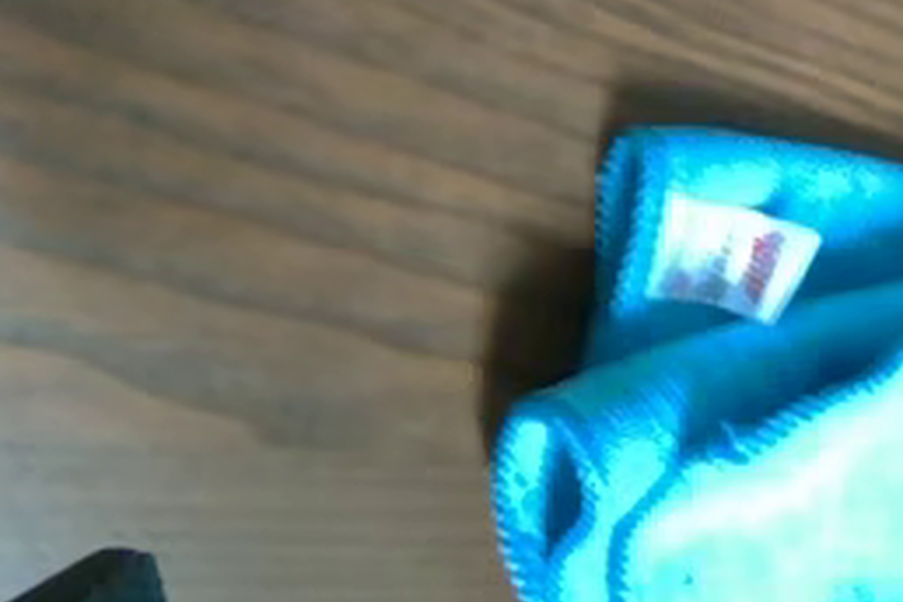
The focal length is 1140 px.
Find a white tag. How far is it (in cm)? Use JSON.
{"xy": [729, 260], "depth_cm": 22.2}
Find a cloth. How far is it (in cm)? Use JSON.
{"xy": [792, 488], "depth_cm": 21.5}
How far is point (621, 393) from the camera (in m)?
0.198
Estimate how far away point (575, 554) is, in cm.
19.7
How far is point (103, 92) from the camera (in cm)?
18.1
